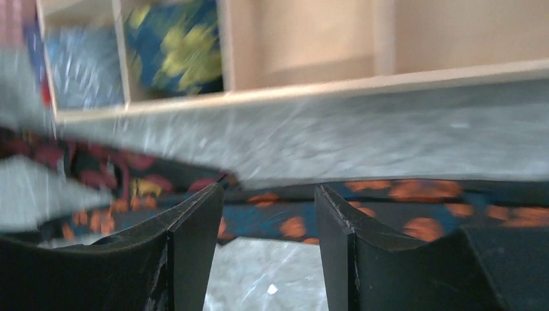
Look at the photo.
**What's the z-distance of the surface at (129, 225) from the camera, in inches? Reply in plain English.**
Seen from the camera, the surface at (129, 225) lies at a depth of 12.6 inches.

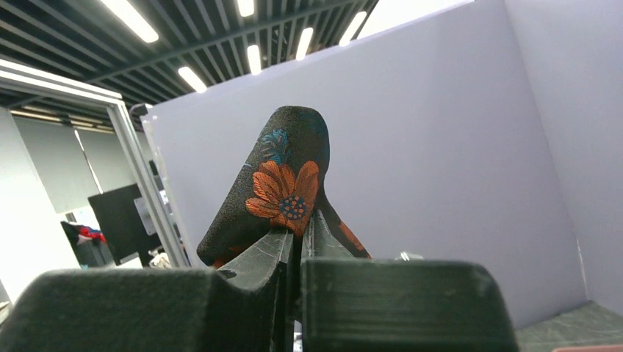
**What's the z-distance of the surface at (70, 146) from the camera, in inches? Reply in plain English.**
Seen from the camera, the surface at (70, 146) lies at a depth of 154.8 inches.

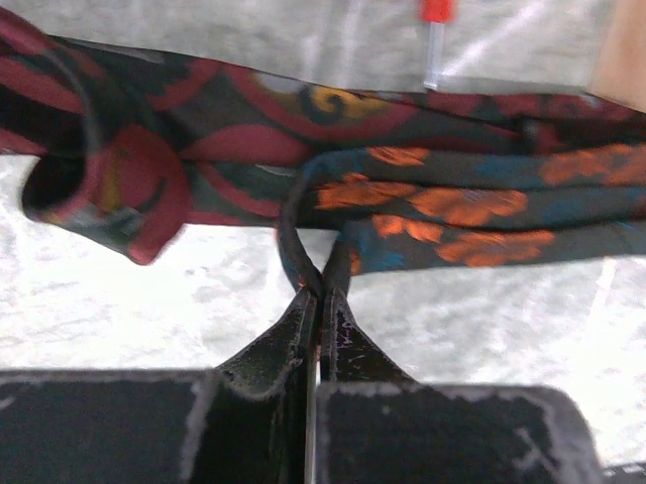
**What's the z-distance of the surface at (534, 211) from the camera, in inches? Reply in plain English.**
Seen from the camera, the surface at (534, 211) lies at a depth of 6.8 inches.

